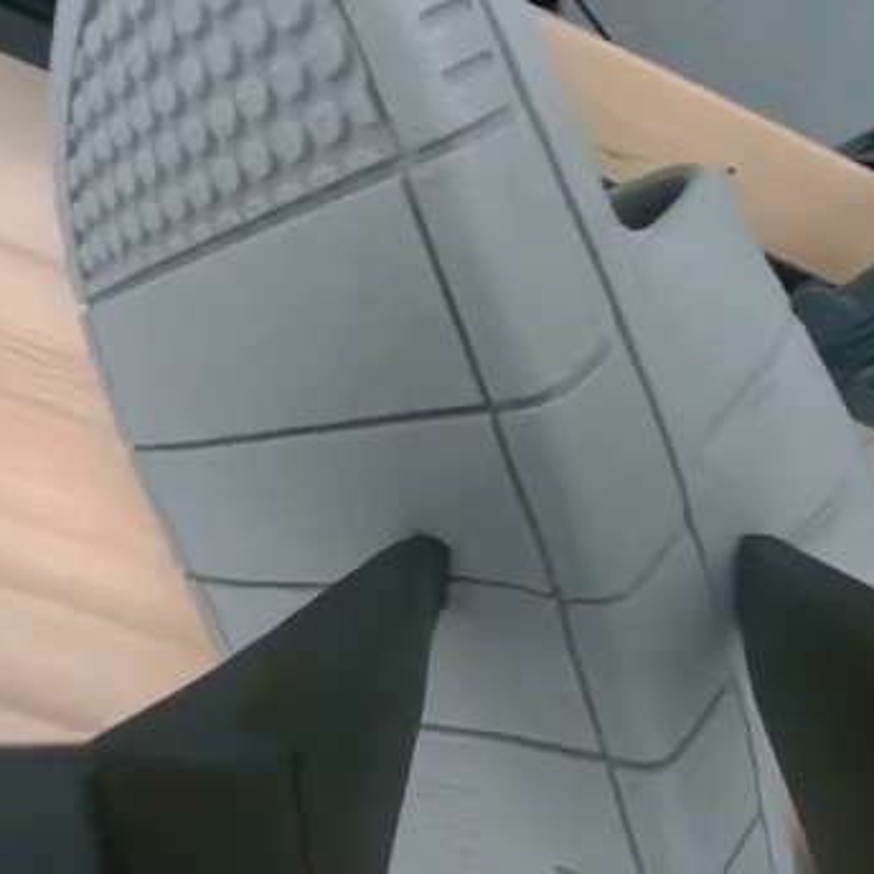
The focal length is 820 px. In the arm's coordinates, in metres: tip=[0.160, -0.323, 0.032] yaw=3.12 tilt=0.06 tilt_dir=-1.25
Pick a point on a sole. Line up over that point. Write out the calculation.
Sole: at (468, 395)
Spot straight below the gripper: (596, 561)
Error right in the picture ≈ -0.016 m
Error up in the picture ≈ 0.025 m
Picture right, in the arm's axes = (cos(yaw), sin(yaw)) = (cos(3.12), sin(3.12)) = (-1.000, 0.022)
Picture up, in the arm's axes = (-sin(yaw), cos(yaw)) = (-0.022, -1.000)
Move = error right * picture right + error up * picture up = -0.016 * (-1.000, 0.022) + 0.025 * (-0.022, -1.000) = (0.015, -0.025) m
New position = tip + move = (0.160, -0.323) + (0.015, -0.025) = (0.175, -0.348) m
Length of the move = sqrt(0.015^2 + (-0.025)^2) = 0.029 m
Lined up already (within 0.02 m)? 0.029 >= 0.02, so no
